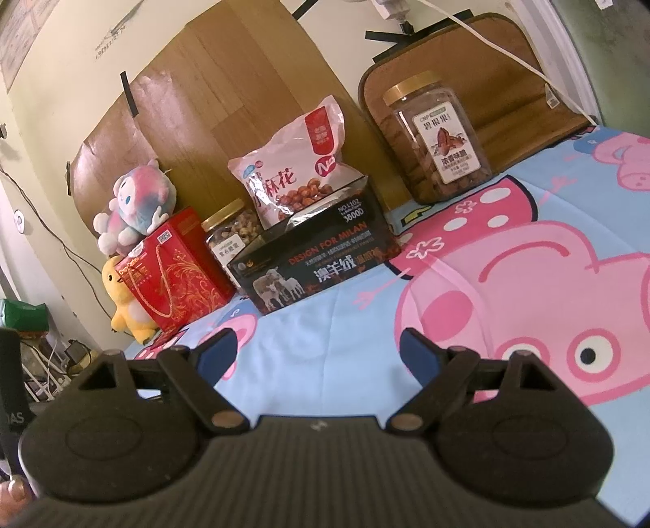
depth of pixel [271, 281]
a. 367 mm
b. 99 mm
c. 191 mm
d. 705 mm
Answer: a.
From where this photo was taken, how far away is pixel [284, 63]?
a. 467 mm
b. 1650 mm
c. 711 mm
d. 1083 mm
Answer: a.
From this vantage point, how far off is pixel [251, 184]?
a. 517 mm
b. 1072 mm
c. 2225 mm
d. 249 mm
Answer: a.
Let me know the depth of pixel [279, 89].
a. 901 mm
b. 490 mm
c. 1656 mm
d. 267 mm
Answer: b.
